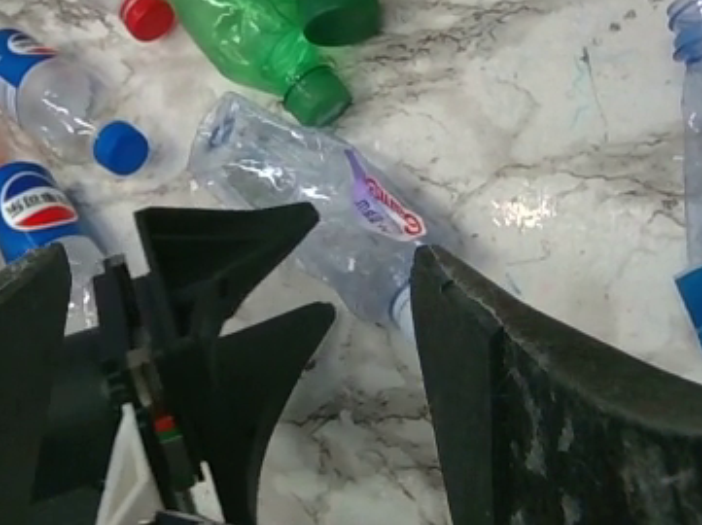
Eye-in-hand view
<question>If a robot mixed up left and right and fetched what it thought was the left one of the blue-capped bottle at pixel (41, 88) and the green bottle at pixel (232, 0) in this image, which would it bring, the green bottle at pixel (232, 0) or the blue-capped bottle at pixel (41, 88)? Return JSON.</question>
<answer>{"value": "the green bottle"}</answer>
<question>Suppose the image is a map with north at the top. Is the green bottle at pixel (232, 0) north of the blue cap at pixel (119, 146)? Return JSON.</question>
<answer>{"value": "yes"}</answer>
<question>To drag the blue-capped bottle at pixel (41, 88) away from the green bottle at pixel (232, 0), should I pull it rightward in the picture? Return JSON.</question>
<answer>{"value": "no"}</answer>
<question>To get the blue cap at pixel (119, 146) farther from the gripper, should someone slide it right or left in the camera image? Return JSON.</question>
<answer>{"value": "left"}</answer>
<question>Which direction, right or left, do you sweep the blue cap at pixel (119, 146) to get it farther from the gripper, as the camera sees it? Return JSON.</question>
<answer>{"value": "left"}</answer>
